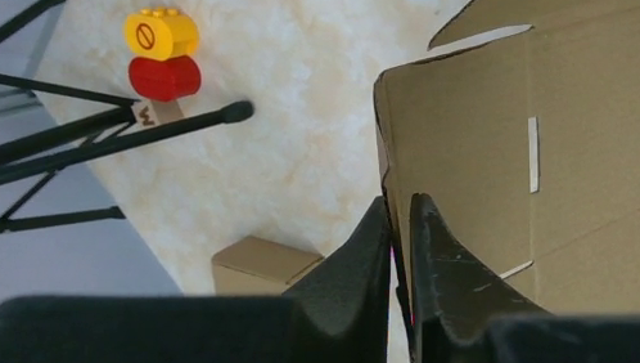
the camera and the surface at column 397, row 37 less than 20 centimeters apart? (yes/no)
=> No.
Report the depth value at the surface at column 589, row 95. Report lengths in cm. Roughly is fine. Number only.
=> 18
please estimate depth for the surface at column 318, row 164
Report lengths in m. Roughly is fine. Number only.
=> 0.49
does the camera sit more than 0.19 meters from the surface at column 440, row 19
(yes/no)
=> Yes.
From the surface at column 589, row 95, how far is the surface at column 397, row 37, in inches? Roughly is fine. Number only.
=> 9
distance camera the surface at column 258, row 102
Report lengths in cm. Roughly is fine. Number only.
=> 51
